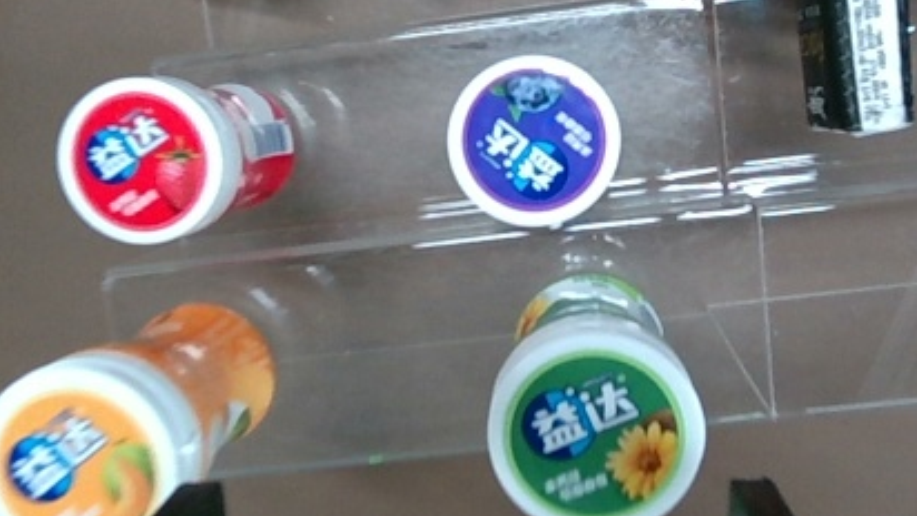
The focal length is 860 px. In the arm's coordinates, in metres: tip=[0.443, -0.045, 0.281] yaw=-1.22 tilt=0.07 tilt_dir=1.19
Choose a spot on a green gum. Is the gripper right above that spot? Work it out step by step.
Green gum: at (597, 434)
Where the gripper would land: (514, 388)
Gap right in the image ≈ 0.020 m
Gap up in the image ≈ -0.013 m
Image right, in the arm's axes = (cos(yaw), sin(yaw)) = (cos(-1.22), sin(-1.22)) = (0.344, -0.939)
Image up, in the arm's axes = (-sin(yaw), cos(yaw)) = (0.939, 0.344)
Move = gap right × image right + gap up × image up = 0.020 × (0.344, -0.939) + (-0.013) × (0.939, 0.344) = (-0.005, -0.023) m
New position = tip + move = (0.443, -0.045) + (-0.005, -0.023) = (0.438, -0.068) m
Length of the move = √((-0.005)² + (-0.023)²) = 0.024 m
Lined up (within 0.02 m)? 0.024 ≥ 0.02, so no
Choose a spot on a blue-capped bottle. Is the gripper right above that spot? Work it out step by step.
Blue-capped bottle: at (535, 139)
Where the gripper would land: (514, 388)
Gap right in the image ≈ 0.002 m
Gap up in the image ≈ 0.061 m
Image right, in the arm's axes = (cos(yaw), sin(yaw)) = (cos(-1.22), sin(-1.22)) = (0.344, -0.939)
Image up, in the arm's axes = (-sin(yaw), cos(yaw)) = (0.939, 0.344)
Move = gap right × image right + gap up × image up = 0.002 × (0.344, -0.939) + 0.061 × (0.939, 0.344) = (0.058, 0.019) m
New position = tip + move = (0.443, -0.045) + (0.058, 0.019) = (0.501, -0.026) m
Length of the move = √(0.058² + 0.019²) = 0.061 m
Lined up (within 0.02 m)? 0.061 ≥ 0.02, so no
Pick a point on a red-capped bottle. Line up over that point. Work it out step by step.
Red-capped bottle: at (152, 156)
Where the gripper would land: (514, 388)
Gap right in the image ≈ -0.120 m
Gap up in the image ≈ 0.058 m
Image right, in the arm's axes = (cos(yaw), sin(yaw)) = (cos(-1.22), sin(-1.22)) = (0.344, -0.939)
Image up, in the arm's axes = (-sin(yaw), cos(yaw)) = (0.939, 0.344)
Move = gap right × image right + gap up × image up = -0.120 × (0.344, -0.939) + 0.058 × (0.939, 0.344) = (0.013, 0.133) m
New position = tip + move = (0.443, -0.045) + (0.013, 0.133) = (0.456, 0.088) m
Length of the move = √(0.013² + 0.133²) = 0.134 m
Lined up before moving (within 0.02 m)? 0.134 ≥ 0.02, so no
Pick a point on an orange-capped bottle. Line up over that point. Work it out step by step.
Orange-capped bottle: at (79, 452)
Where the gripper would land: (514, 388)
Gap right in the image ≈ -0.113 m
Gap up in the image ≈ -0.016 m
Image right, in the arm's axes = (cos(yaw), sin(yaw)) = (cos(-1.22), sin(-1.22)) = (0.344, -0.939)
Image up, in the arm's axes = (-sin(yaw), cos(yaw)) = (0.939, 0.344)
Move = gap right × image right + gap up × image up = -0.113 × (0.344, -0.939) + (-0.016) × (0.939, 0.344) = (-0.054, 0.101) m
New position = tip + move = (0.443, -0.045) + (-0.054, 0.101) = (0.389, 0.056) m
Length of the move = √((-0.054)² + 0.101²) = 0.115 m
Lined up before moving (within 0.02 m)? 0.115 ≥ 0.02, so no
